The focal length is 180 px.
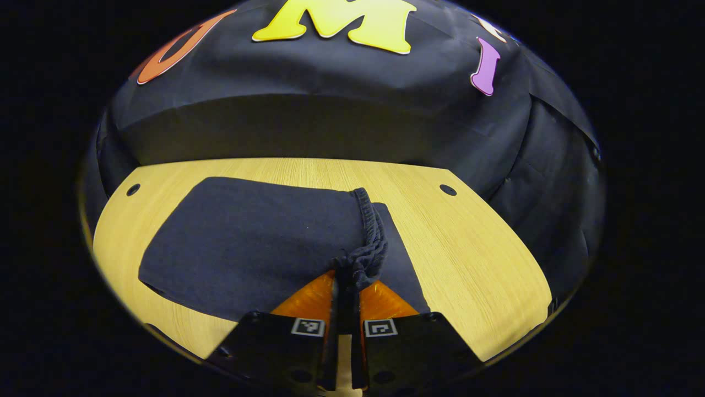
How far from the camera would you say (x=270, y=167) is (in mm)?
329

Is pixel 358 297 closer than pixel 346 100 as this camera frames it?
Yes

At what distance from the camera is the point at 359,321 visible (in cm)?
7.6

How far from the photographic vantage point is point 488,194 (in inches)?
23.64

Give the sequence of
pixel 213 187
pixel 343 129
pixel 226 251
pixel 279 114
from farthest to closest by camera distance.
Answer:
pixel 343 129 → pixel 279 114 → pixel 213 187 → pixel 226 251

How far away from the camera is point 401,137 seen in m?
0.404

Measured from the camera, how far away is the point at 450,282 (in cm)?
18.7

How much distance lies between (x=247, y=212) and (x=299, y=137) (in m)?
0.227

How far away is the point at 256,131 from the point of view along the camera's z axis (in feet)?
0.998

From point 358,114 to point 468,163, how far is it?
440 mm

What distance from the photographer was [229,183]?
0.241 m

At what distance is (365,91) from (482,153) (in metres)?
0.489

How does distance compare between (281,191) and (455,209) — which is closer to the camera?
(281,191)

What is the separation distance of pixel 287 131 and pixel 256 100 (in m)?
0.106

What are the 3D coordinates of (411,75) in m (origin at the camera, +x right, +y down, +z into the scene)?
(0.131, -0.314, 0.276)

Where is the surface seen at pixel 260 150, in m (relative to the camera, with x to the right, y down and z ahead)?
(-0.204, -0.131, 0.341)

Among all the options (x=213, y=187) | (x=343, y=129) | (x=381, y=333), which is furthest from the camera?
(x=343, y=129)

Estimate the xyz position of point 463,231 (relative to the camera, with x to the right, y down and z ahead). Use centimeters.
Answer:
(20.7, 6.2, 27.5)

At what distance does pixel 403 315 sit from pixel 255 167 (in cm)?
36.6

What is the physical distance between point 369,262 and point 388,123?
346 mm

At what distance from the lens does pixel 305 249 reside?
18.1 centimetres

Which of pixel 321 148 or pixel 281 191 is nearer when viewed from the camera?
pixel 281 191

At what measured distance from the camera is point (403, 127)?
1.258 ft
